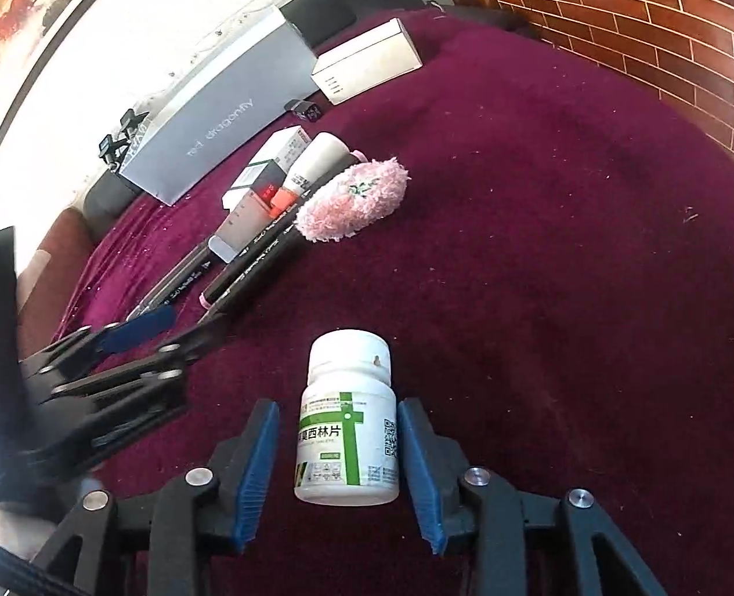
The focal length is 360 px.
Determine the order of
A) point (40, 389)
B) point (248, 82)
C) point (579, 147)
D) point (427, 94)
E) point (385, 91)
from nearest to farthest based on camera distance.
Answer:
point (40, 389)
point (579, 147)
point (427, 94)
point (385, 91)
point (248, 82)

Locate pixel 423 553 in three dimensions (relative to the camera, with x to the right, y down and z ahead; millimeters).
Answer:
(21, 82, 94)

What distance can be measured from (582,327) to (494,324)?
1.33 inches

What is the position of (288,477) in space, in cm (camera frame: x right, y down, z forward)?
(-3.2, 7.6, 13.5)

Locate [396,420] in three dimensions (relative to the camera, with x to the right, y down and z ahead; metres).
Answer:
(0.010, 0.039, 0.111)

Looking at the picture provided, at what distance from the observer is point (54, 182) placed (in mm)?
1318

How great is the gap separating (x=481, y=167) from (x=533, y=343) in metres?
0.102

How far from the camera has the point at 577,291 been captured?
115mm

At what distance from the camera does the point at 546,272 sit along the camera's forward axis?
0.126m

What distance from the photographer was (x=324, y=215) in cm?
17.0

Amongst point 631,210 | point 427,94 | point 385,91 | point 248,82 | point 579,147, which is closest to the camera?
point 631,210

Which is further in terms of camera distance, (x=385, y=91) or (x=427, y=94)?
(x=385, y=91)

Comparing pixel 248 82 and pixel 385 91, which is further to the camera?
pixel 248 82

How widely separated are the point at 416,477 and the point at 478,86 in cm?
25.1

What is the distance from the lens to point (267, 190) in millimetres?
235

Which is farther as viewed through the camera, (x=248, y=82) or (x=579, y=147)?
(x=248, y=82)

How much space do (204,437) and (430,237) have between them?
0.158 metres

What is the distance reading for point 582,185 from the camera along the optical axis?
5.32 inches

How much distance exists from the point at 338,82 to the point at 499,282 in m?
0.274

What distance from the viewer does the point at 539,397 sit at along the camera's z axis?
4.11 inches

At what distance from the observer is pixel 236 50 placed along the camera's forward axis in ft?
1.386

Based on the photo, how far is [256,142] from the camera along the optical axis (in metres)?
0.384

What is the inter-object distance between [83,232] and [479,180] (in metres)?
2.032
